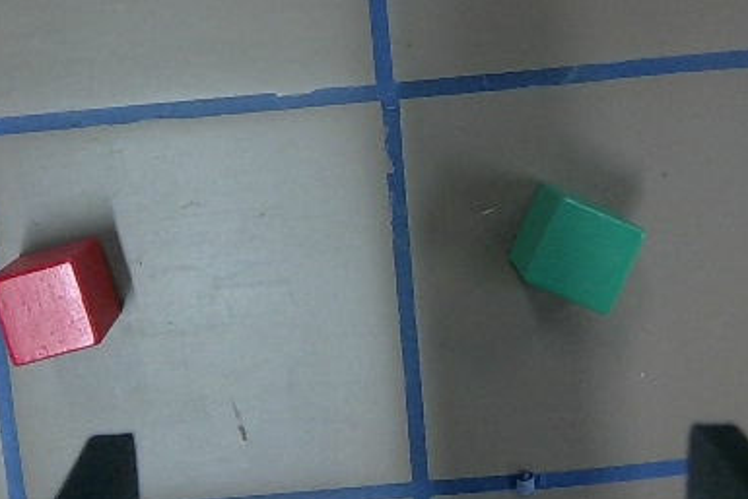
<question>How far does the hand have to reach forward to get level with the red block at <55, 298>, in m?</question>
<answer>0.312</answer>
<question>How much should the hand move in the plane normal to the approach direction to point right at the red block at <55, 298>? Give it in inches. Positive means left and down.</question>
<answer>[6.4, 2.7]</answer>
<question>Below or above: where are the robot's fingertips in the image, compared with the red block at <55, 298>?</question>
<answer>below</answer>
